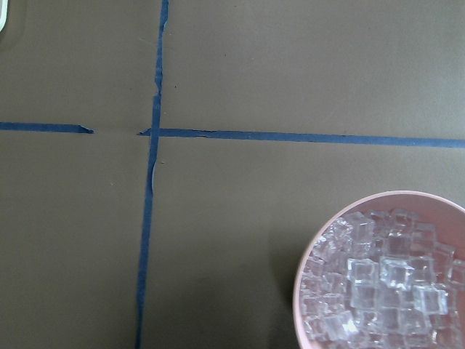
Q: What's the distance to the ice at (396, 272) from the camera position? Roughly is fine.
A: 0.34 m.
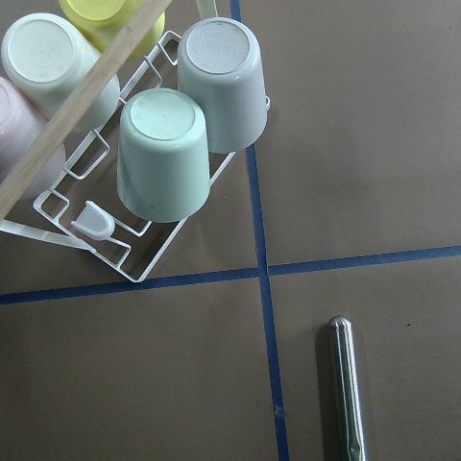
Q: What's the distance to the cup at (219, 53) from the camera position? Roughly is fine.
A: 0.30 m.
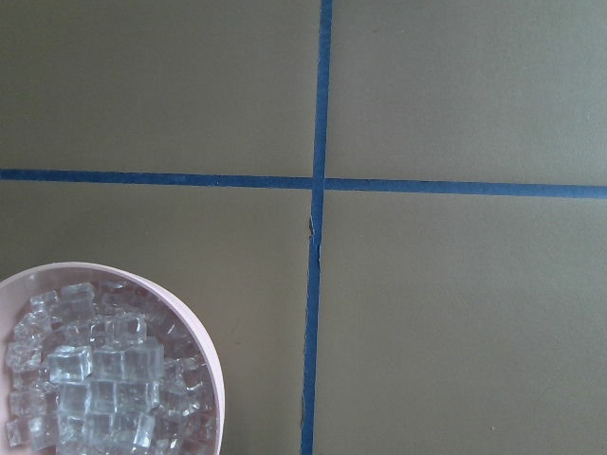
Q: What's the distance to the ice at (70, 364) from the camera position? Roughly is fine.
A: 0.33 m.
